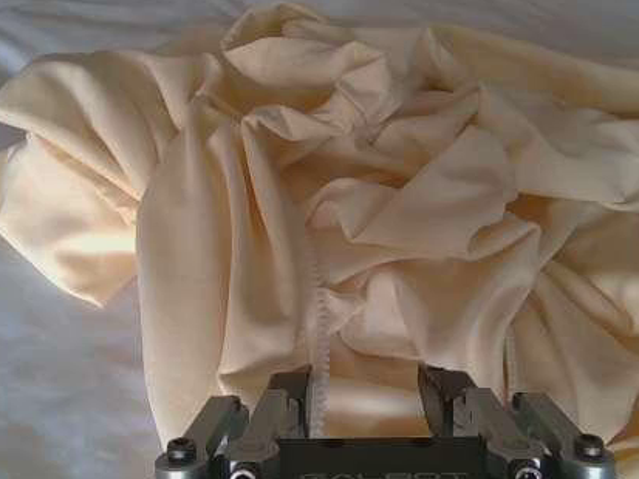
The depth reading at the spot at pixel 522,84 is 17.2 in.
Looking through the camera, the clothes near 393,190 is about 10.9 in away.
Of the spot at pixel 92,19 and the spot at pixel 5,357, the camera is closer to the spot at pixel 5,357.
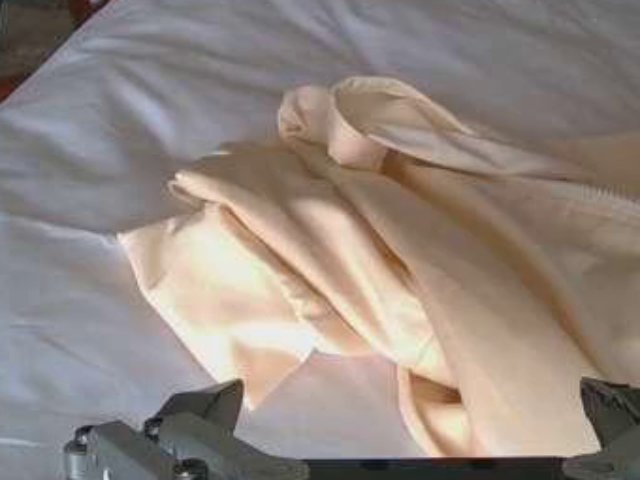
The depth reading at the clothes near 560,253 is 13.9 in.
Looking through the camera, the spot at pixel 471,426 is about 11.6 in away.
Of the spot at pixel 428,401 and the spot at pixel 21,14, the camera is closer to the spot at pixel 428,401.
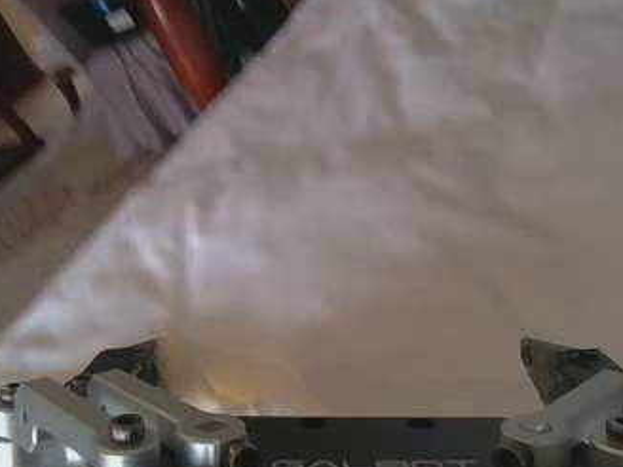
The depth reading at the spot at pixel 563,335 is 18.1 in.
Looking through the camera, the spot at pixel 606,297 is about 18.4 in away.
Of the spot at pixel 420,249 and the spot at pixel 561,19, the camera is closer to the spot at pixel 420,249.
